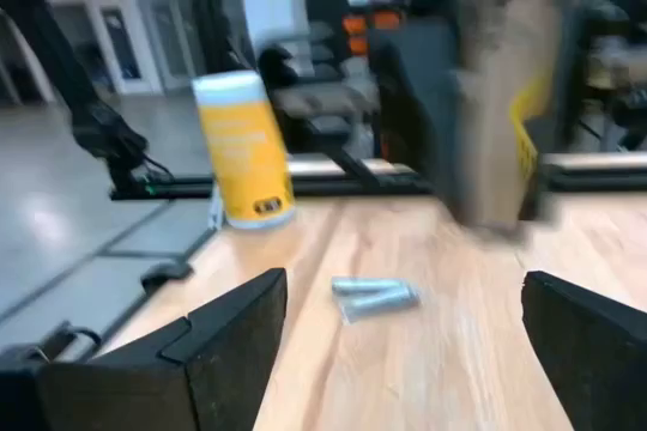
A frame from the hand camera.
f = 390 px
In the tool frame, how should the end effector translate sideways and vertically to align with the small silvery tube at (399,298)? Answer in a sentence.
Aligning the claw with the small silvery tube at (399,298) in the gripper's own frame takes 2.7 cm right and 16.3 cm down.
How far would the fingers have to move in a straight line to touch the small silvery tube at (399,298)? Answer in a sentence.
From the fingertips, the distance to the small silvery tube at (399,298) comes to 29.8 cm.
